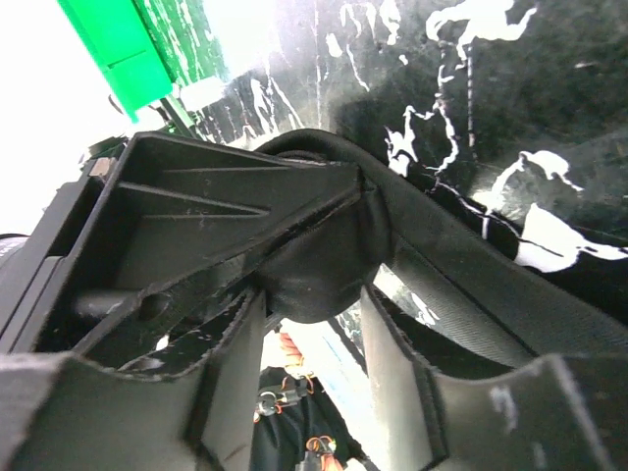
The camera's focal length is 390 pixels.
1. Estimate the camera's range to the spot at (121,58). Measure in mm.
382 mm.
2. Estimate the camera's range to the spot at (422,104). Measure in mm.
94 mm.
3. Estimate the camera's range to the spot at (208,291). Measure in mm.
116 mm.
